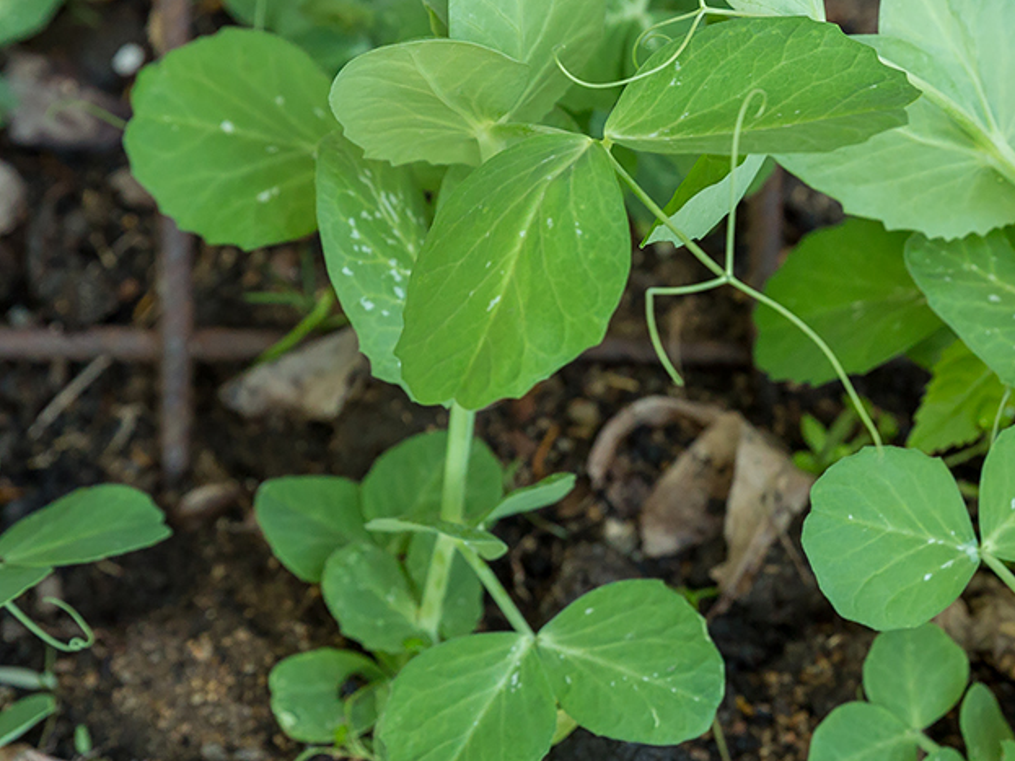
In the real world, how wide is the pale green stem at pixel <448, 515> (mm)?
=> 3 mm
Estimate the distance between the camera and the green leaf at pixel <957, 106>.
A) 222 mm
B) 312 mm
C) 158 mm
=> B) 312 mm
